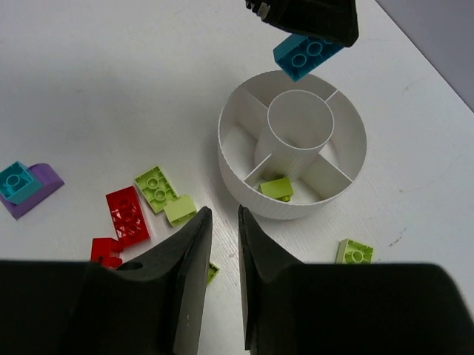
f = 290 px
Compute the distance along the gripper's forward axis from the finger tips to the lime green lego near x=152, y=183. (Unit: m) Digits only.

0.128

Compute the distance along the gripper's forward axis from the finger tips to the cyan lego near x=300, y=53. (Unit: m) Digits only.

0.161

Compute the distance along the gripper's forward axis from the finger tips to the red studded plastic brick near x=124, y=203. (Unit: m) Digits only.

0.103

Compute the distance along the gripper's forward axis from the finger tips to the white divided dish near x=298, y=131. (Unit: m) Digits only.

0.166

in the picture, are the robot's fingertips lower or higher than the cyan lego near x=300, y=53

Lower.

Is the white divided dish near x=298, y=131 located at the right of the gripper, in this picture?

Yes.

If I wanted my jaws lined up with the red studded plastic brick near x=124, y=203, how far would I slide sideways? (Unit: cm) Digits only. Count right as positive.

-12.1

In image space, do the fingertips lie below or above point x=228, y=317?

Above.

